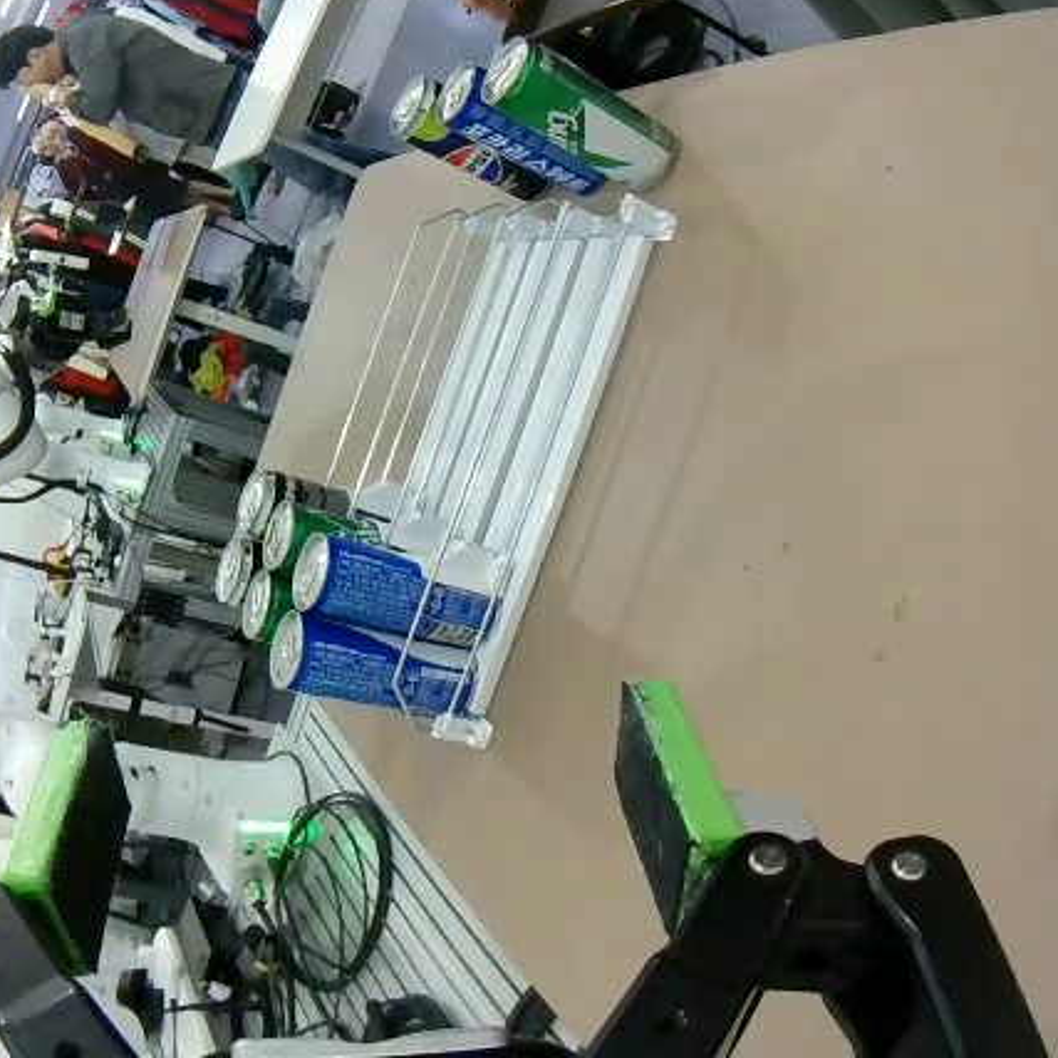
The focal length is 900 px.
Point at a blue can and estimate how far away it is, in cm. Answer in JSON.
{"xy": [464, 117], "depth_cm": 60.7}
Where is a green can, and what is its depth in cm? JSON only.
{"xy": [266, 605], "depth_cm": 62.4}
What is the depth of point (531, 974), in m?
0.483
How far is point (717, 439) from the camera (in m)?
0.482
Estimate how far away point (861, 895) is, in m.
0.095
